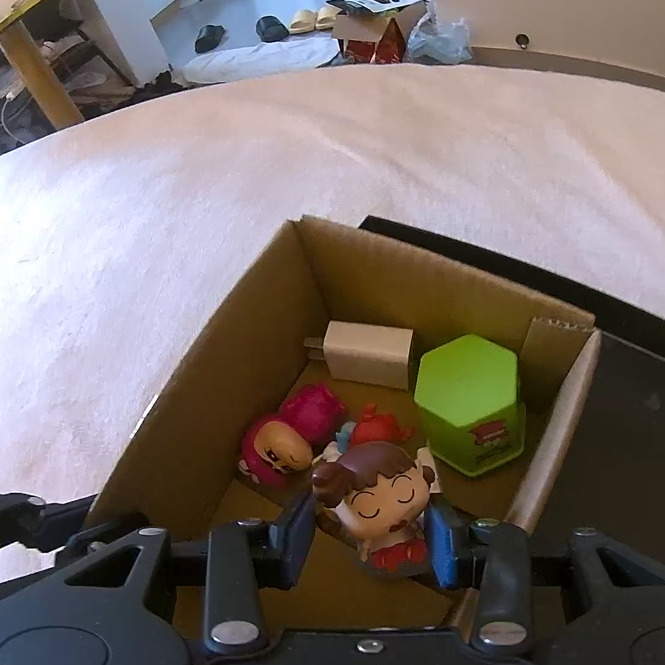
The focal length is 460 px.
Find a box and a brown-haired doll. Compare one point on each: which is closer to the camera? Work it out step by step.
Box: at (321, 272), depth ≈ 22.1 cm
Brown-haired doll: at (375, 490), depth ≈ 12.8 cm
Depths: 12.8 < 22.1
Closer: brown-haired doll
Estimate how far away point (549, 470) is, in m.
0.14
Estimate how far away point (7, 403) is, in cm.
30.1
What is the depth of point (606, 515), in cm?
21.0
